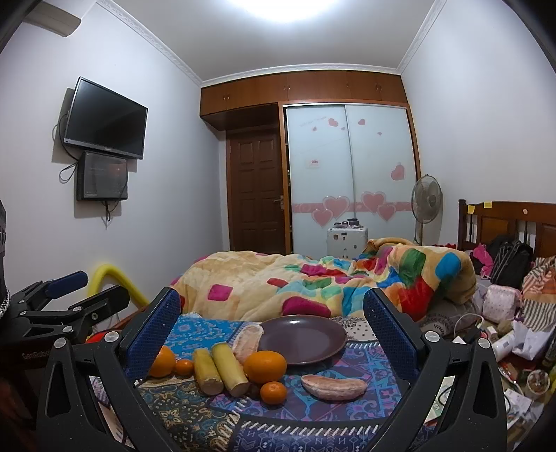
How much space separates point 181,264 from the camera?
6.580ft

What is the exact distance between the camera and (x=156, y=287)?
1585 millimetres

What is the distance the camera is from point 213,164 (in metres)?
2.845

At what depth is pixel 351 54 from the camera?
1778mm

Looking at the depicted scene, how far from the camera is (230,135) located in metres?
2.979

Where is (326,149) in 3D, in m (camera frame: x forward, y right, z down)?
(2.213, 0.525, -0.830)

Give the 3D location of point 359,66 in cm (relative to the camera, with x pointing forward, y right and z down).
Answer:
(196.4, 100.2, -193.5)

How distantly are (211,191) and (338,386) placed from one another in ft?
9.228

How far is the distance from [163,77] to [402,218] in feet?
9.473

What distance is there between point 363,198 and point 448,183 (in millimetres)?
944

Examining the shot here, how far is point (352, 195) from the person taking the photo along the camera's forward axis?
2.196 metres

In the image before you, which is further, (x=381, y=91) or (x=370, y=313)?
(x=381, y=91)

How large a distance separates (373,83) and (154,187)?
2618 mm

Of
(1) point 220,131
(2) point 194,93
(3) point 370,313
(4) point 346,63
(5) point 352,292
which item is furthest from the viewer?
(1) point 220,131

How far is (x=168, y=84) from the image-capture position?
163.9cm

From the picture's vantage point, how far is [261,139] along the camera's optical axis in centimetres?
289.9

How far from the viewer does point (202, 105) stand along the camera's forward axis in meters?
2.348

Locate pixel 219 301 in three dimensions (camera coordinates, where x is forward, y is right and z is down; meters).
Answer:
(0.737, -0.211, 0.275)

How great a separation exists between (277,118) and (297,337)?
279.4 centimetres

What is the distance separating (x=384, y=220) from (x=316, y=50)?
6.628ft

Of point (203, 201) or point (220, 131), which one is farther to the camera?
point (220, 131)

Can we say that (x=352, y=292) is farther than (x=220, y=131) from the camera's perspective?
No

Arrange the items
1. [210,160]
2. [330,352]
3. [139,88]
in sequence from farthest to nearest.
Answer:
[210,160] → [139,88] → [330,352]
